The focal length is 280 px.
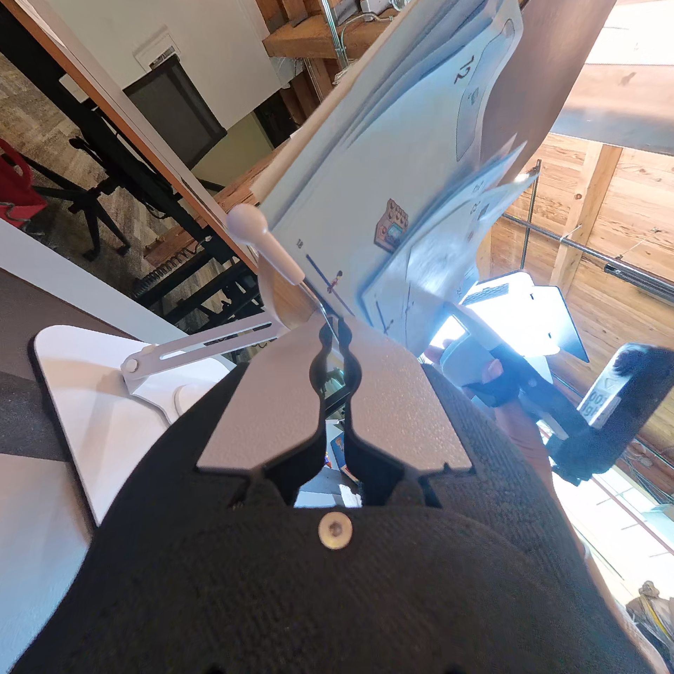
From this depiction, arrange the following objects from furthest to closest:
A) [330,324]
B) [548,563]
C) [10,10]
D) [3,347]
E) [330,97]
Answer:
[10,10] → [3,347] → [330,324] → [330,97] → [548,563]

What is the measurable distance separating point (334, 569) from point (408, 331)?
0.17 meters

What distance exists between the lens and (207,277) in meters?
3.35

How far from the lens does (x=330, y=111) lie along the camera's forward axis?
0.08 m

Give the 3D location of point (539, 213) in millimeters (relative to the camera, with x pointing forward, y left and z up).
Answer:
(3148, -2257, 1378)

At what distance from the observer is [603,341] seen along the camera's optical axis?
3.51m

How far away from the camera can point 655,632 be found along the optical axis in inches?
115.80

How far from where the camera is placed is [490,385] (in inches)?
9.26

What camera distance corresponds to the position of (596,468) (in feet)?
0.76

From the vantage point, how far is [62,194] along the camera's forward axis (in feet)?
4.89

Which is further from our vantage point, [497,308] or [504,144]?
[497,308]

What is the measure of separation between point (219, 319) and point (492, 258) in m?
4.30

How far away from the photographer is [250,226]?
75 millimetres

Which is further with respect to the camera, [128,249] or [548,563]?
[128,249]

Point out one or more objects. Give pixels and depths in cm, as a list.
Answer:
- Lego instruction booklet [364,164]: 10.4 cm
- black strap [503,383]: 22.9 cm
- white book stand [84,383]: 18.6 cm

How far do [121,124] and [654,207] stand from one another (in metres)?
3.46

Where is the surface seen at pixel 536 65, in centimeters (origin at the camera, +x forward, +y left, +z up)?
(19.0, -13.4, 18.2)

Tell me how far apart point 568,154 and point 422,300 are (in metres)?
3.43
